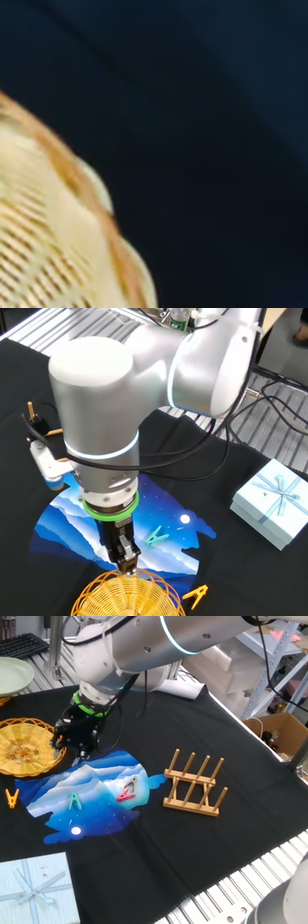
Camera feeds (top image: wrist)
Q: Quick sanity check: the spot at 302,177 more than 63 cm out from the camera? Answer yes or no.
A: No
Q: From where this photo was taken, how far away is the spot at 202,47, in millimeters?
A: 301 mm
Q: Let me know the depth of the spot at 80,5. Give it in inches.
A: 12.4 in
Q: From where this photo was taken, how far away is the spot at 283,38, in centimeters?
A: 29.2 cm
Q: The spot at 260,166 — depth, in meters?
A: 0.294 m
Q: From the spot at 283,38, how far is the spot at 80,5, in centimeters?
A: 7.0 cm
